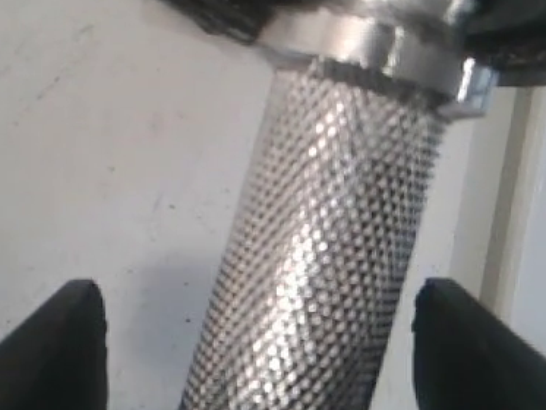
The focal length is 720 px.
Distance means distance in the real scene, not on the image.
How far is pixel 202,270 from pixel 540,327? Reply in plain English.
Best guess: 0.139 meters.
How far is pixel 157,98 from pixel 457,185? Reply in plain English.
Best guess: 0.098 meters.
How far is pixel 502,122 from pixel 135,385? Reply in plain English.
Best guess: 0.128 meters.
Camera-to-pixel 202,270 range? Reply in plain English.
Around 0.144 meters.
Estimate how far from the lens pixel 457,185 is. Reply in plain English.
Roughly 0.197 meters.
